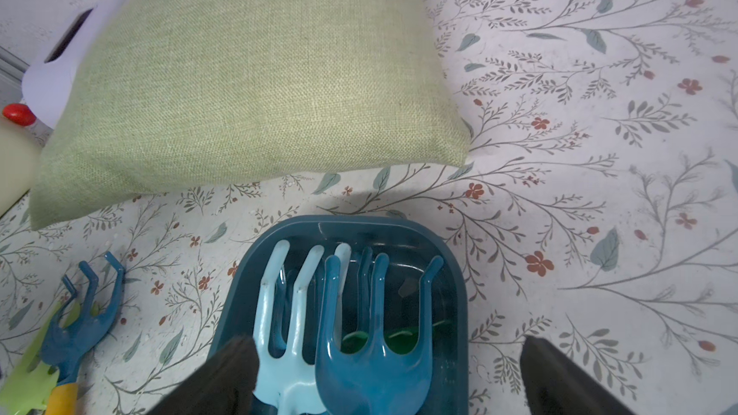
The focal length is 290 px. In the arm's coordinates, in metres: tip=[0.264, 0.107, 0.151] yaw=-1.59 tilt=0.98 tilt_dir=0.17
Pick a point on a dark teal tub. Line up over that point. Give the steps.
Dark teal tub: pixel (336, 226)
Spot straight below the gripper: (430, 357)
Gap right in the picture ≈ -0.063 m
Gap up in the picture ≈ 0.079 m
Picture right, in the arm's axes = (cos(yaw), sin(yaw)) = (cos(-1.59), sin(-1.59)) = (-0.019, -1.000)
Picture up, in the arm's axes = (-sin(yaw), cos(yaw)) = (1.000, -0.019)
Move = gap right × picture right + gap up × picture up = -0.063 × (-0.019, -1.000) + 0.079 × (1.000, -0.019) = (0.080, 0.061) m
Target = tip + move = (0.264, 0.107) + (0.080, 0.061) = (0.344, 0.168) m
Length of the move = √(0.080² + 0.061²) = 0.101 m
Lined up to begin with (within 0.02 m)? 0.101 ≥ 0.02, so no
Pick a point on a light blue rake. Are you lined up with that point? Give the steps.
Light blue rake: pixel (293, 341)
Spot straight below the gripper: (430, 357)
Gap right in the picture ≈ -0.089 m
Gap up in the picture ≈ 0.007 m
Picture right, in the arm's axes = (cos(yaw), sin(yaw)) = (cos(-1.59), sin(-1.59)) = (-0.019, -1.000)
Picture up, in the arm's axes = (-sin(yaw), cos(yaw)) = (1.000, -0.019)
Move = gap right × picture right + gap up × picture up = -0.089 × (-0.019, -1.000) + 0.007 × (1.000, -0.019) = (0.009, 0.089) m
Target = tip + move = (0.264, 0.107) + (0.009, 0.089) = (0.273, 0.196) m
Length of the move = √(0.009² + 0.089²) = 0.089 m
Lined up (within 0.02 m)? 0.089 ≥ 0.02, so no
